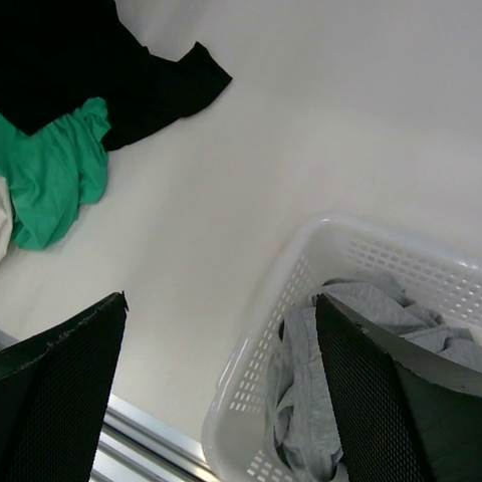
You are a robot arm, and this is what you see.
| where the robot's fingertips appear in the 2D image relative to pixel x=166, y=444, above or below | above |
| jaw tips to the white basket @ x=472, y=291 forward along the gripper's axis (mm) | 116 |
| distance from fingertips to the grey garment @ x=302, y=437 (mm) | 222 |
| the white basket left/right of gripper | right |
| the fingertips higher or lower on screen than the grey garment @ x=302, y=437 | higher |
